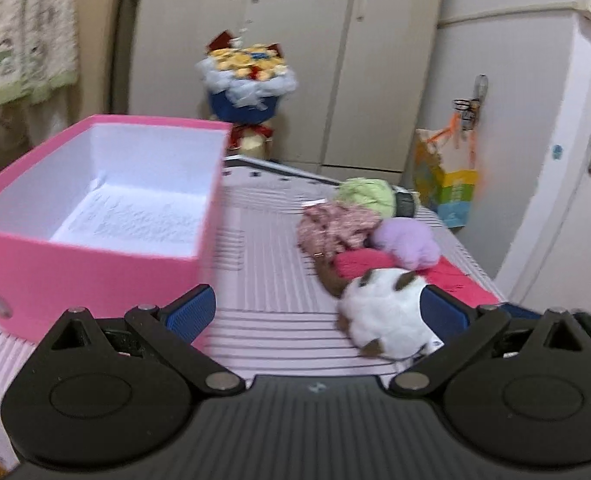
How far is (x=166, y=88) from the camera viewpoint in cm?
93.6

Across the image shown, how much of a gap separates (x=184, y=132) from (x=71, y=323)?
364 millimetres

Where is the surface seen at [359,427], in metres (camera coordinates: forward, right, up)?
(0.048, 0.010, -0.032)

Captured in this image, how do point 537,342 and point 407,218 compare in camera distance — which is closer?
point 537,342

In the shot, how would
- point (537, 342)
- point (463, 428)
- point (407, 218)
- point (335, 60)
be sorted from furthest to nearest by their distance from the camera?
point (335, 60), point (407, 218), point (537, 342), point (463, 428)

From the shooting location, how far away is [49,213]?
0.292 meters

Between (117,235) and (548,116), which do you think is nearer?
(117,235)

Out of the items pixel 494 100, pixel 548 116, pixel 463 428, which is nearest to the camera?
pixel 463 428

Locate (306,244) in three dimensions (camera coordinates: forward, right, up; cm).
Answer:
(37.8, 1.3, -0.6)

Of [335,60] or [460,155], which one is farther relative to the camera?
[335,60]

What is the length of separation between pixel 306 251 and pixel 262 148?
23.30 inches

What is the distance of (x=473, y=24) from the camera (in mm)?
783

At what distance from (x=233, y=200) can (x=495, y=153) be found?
702 millimetres

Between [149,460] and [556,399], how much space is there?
0.075m

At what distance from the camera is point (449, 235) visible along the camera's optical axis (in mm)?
511

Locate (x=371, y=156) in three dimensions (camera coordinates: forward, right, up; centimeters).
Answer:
(120.4, 29.4, 32.2)

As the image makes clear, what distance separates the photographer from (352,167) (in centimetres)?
121.5

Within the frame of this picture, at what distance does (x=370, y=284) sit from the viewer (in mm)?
258

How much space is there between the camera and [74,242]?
30.9cm

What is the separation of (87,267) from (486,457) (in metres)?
0.190

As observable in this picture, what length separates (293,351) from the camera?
0.863 feet

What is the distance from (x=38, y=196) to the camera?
26.5 cm

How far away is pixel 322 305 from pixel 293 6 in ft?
3.237
